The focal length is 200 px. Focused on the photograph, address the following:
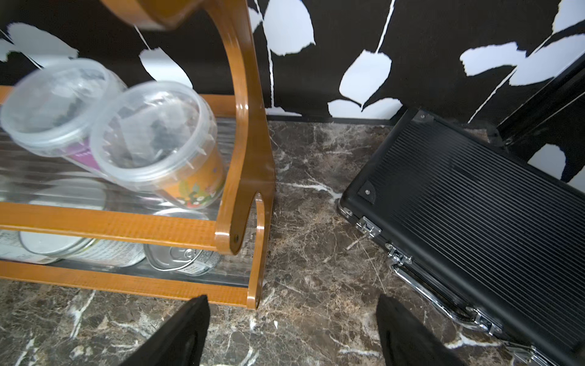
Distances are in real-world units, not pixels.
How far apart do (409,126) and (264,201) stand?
24.0cm

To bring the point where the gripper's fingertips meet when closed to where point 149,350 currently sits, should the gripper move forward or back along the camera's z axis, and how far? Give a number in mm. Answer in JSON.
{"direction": "back", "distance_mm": 33}

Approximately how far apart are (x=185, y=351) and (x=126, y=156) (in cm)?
10.4

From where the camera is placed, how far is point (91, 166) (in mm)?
152

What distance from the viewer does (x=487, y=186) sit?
26.5 centimetres

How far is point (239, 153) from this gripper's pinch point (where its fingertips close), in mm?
107

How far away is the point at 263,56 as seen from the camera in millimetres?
327

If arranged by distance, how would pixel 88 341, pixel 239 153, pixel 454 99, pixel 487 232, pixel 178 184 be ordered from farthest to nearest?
pixel 454 99 > pixel 88 341 > pixel 487 232 > pixel 239 153 > pixel 178 184

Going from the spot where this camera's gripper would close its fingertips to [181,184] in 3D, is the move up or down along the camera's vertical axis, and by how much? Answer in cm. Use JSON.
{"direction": "up", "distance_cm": 5.3}

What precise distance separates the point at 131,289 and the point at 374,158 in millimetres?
364

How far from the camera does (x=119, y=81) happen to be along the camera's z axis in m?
0.142

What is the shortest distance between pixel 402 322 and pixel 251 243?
25.2 centimetres

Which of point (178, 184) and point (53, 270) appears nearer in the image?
point (178, 184)

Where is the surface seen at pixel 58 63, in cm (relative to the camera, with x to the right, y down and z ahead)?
(-16.2, -8.1, 14.3)

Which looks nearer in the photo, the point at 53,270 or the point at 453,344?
the point at 453,344

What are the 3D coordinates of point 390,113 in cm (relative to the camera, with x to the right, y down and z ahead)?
(19.4, -13.3, 39.5)

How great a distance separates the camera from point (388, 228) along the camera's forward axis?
252mm

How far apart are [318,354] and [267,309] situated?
79mm

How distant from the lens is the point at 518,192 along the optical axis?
25.9 centimetres

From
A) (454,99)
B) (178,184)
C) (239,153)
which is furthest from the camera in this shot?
(454,99)

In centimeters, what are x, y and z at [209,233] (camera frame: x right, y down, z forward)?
(-5.6, 3.0, 14.4)

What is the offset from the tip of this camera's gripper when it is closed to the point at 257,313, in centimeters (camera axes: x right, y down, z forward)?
(-4.3, 10.5, 17.6)

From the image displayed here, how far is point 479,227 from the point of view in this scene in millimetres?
245

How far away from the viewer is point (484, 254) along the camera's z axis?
234mm

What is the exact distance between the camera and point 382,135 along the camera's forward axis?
382 millimetres

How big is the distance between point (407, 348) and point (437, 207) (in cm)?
23.9

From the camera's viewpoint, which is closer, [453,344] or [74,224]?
[74,224]
